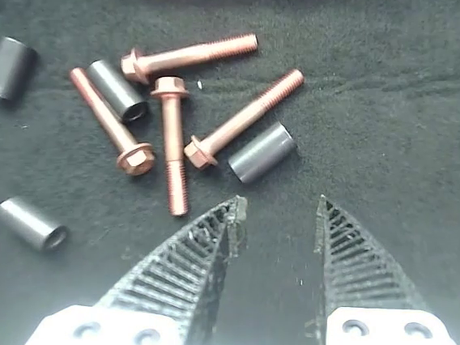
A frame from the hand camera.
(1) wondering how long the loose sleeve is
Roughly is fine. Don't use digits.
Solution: Thirty-six millimetres
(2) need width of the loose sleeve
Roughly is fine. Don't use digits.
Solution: Eighteen millimetres
